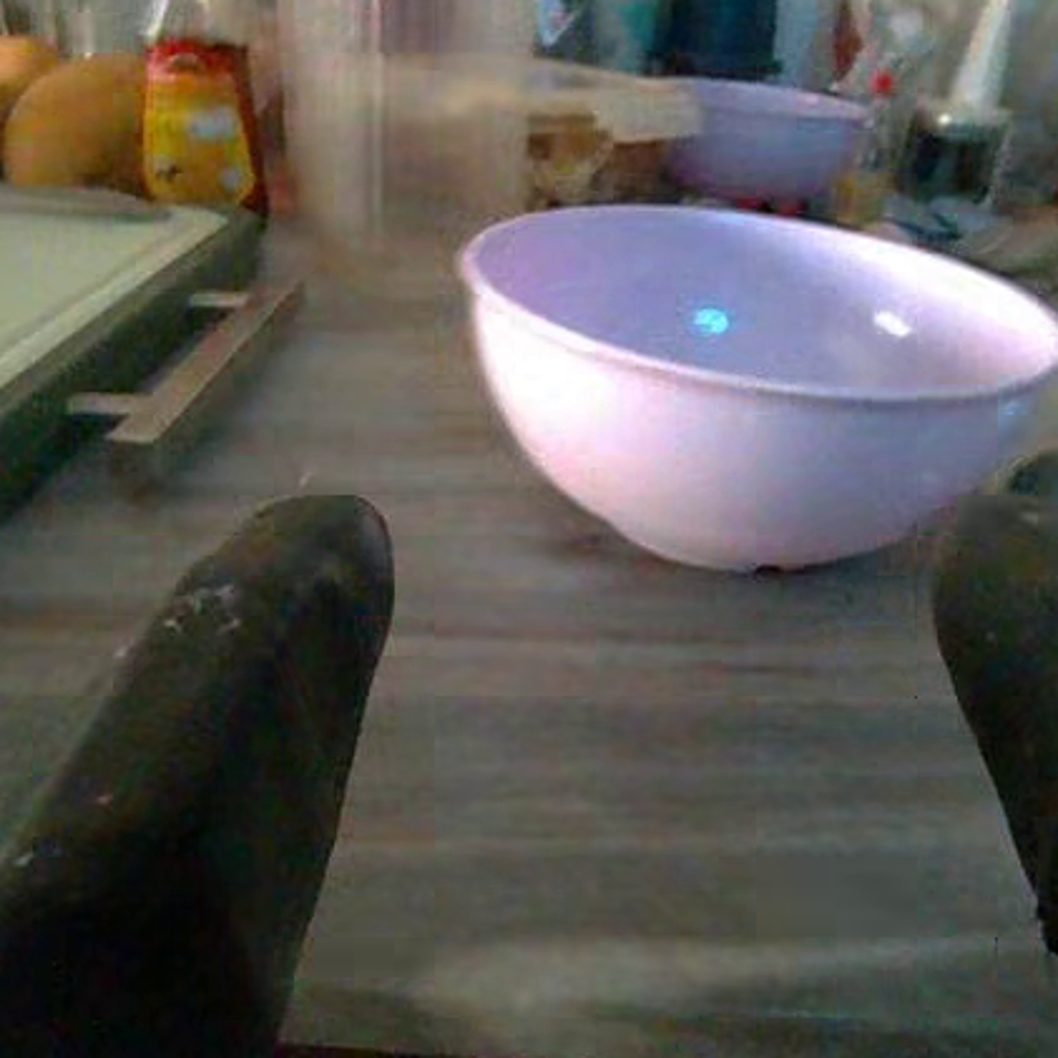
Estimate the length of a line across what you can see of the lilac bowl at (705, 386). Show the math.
Actual size ≈ 12.0 cm
Edges: (479, 354), (1022, 432)
Size in the image = sqrt((1022 - 479)^2 + (432 - 354)^2) = 549 px
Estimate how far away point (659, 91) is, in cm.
52.3
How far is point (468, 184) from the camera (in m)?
0.422
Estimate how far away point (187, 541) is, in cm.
25.6
